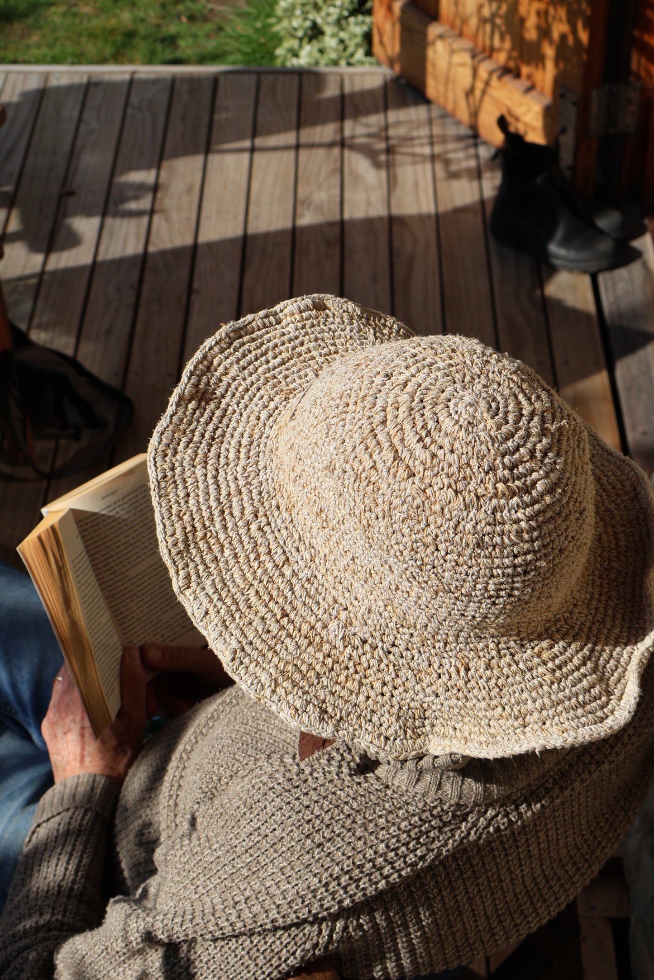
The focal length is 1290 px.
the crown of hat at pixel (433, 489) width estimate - 178 millimetres.
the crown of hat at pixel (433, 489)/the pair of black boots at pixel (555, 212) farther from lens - The pair of black boots.
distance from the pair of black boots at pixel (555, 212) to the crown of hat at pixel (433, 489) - 1053 millimetres.
